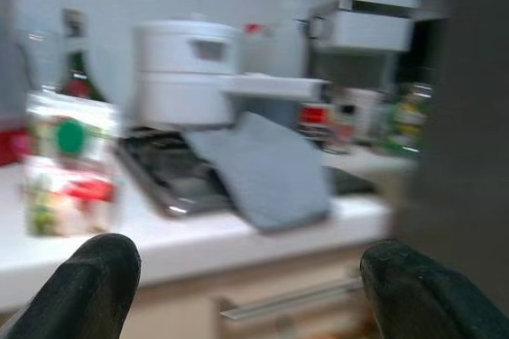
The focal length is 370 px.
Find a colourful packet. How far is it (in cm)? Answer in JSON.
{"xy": [68, 166], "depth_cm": 31.4}
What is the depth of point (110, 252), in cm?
8.4
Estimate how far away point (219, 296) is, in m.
0.381
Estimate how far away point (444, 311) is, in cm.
6.7
